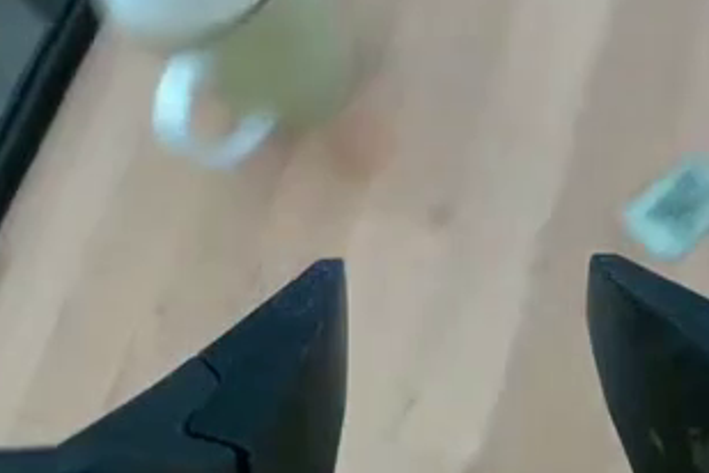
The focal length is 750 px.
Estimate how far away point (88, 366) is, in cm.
39.7
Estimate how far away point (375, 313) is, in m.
0.372
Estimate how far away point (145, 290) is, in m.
0.406
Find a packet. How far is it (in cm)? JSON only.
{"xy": [680, 207], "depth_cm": 35.5}
